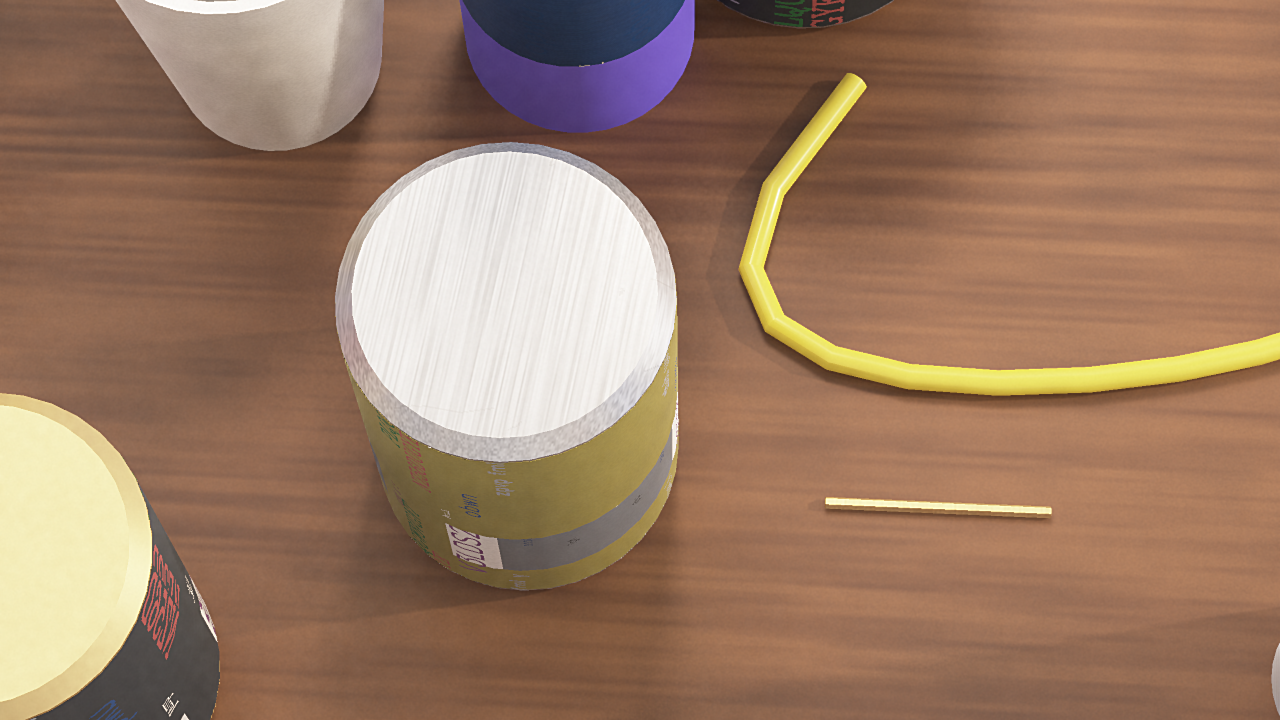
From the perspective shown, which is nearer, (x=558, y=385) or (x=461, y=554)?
(x=558, y=385)

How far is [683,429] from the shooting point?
0.776 meters

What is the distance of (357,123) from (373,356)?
0.499 feet

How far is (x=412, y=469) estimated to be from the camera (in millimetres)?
690

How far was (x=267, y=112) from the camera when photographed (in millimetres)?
772

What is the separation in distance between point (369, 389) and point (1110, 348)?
21.0cm

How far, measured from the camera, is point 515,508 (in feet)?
2.277

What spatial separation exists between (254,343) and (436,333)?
129 millimetres

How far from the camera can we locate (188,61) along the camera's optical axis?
2.431ft

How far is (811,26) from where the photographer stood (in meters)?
0.807

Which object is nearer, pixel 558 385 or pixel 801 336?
pixel 558 385

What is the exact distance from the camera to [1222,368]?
77.4 cm

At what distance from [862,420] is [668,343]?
0.386ft

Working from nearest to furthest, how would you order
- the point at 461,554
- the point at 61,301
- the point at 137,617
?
the point at 137,617, the point at 461,554, the point at 61,301

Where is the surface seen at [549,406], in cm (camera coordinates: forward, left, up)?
(66.2, 1.9, -1.0)

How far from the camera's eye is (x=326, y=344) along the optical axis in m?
0.785

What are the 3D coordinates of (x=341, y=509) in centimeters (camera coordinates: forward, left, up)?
(77.0, 7.4, -3.7)

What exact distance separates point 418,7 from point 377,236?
15.5 centimetres

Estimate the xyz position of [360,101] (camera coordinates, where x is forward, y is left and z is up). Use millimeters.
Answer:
(800, 72, 66)

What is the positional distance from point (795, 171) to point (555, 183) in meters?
0.128

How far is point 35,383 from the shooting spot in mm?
782

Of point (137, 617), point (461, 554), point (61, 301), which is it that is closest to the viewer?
point (137, 617)
